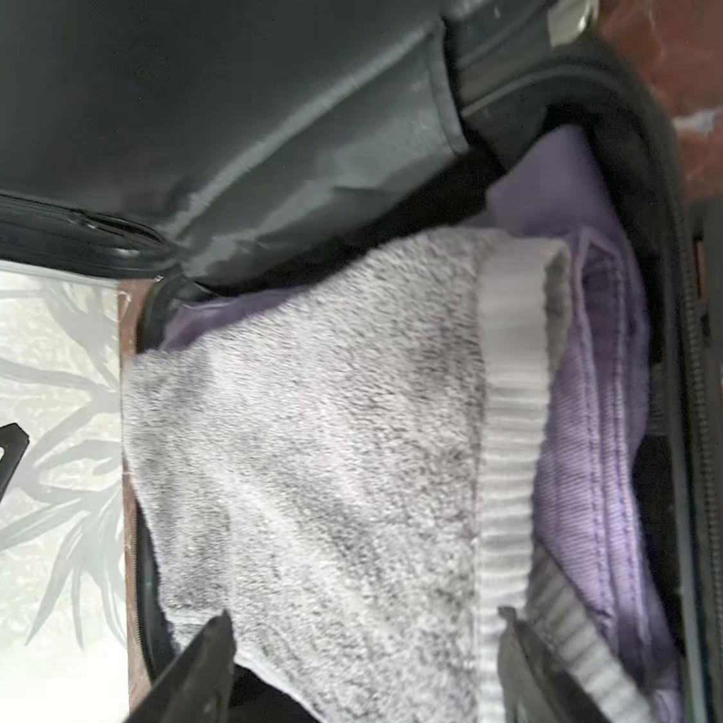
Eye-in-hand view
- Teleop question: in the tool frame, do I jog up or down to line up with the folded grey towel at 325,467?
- down
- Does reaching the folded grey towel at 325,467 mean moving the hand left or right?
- left
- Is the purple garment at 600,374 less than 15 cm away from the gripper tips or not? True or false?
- true
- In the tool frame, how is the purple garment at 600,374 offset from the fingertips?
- right by 3.2 in / up by 1.1 in / forward by 2.6 in
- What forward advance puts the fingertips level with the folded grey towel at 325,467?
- about 4.0 in
